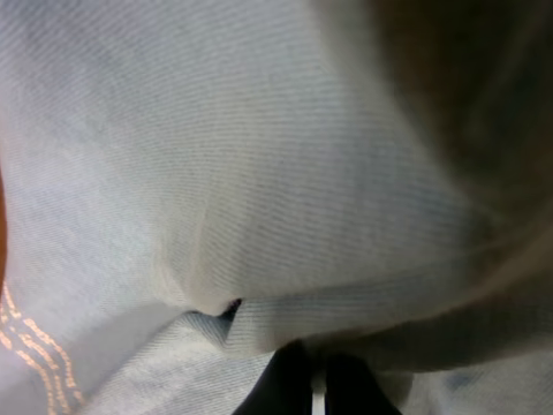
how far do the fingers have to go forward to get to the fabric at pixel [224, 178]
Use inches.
~0.4 in.
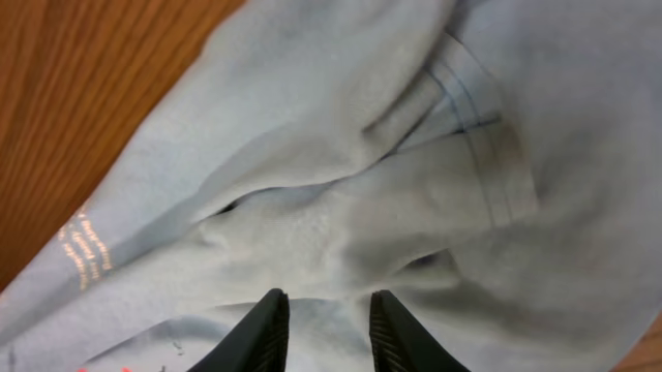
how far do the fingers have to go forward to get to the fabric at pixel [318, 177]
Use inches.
~2.9 in.
